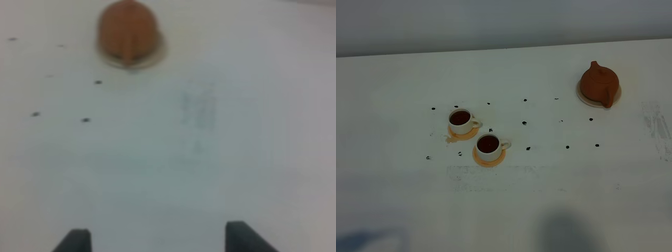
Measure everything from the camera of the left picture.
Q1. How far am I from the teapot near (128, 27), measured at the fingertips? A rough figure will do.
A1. Something like 43 cm.

